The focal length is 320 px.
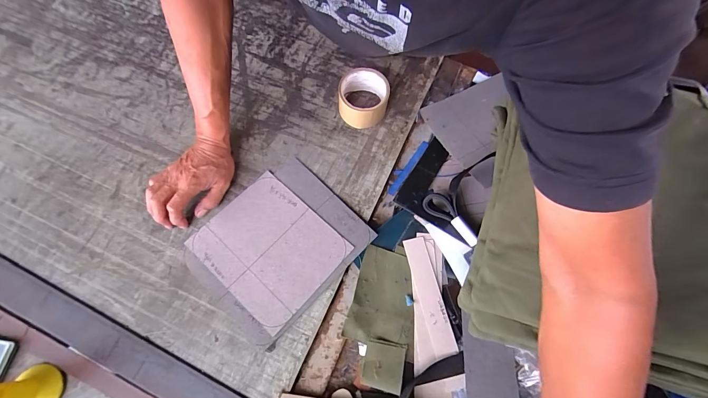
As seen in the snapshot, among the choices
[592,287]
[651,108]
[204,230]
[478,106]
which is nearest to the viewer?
[651,108]

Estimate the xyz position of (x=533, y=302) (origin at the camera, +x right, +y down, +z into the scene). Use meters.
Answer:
(0.189, 0.109, 0.336)

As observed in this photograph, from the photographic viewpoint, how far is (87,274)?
457mm

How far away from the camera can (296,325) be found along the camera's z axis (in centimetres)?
43.6

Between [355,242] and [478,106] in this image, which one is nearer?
[355,242]

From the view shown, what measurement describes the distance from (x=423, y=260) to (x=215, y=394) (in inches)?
12.96

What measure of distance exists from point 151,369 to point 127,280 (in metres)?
0.128

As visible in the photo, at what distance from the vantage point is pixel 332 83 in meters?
0.593

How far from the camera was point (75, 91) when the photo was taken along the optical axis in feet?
1.905

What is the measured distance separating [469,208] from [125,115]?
60.8 centimetres

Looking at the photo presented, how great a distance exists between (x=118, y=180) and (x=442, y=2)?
21.11 inches

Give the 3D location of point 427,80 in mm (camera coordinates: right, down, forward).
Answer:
(140, -225, 605)

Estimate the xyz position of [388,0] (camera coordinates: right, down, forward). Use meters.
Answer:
(0.029, -0.167, 0.268)

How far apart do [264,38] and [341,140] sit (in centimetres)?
28.3

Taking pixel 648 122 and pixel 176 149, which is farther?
pixel 176 149

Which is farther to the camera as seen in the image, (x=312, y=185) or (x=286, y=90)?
(x=286, y=90)

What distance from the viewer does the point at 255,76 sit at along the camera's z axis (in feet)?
1.953

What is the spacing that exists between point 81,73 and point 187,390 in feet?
1.953

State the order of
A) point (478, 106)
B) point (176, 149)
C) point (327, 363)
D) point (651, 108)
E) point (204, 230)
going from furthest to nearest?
point (478, 106), point (176, 149), point (204, 230), point (327, 363), point (651, 108)

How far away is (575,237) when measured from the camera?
0.752 feet

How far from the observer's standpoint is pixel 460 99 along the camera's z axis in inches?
24.17

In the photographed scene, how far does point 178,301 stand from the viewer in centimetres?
44.4

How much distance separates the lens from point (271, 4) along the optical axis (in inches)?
26.39
